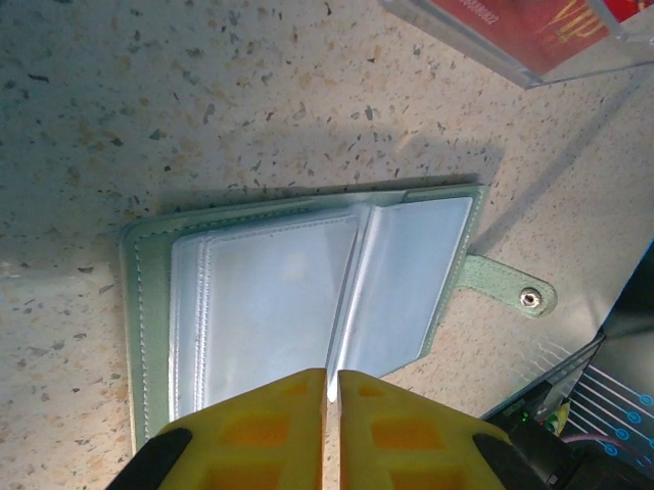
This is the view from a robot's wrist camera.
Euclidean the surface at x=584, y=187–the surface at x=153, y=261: 299 millimeters
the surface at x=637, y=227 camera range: 444 millimeters
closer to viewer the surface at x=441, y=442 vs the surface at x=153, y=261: The surface at x=441, y=442
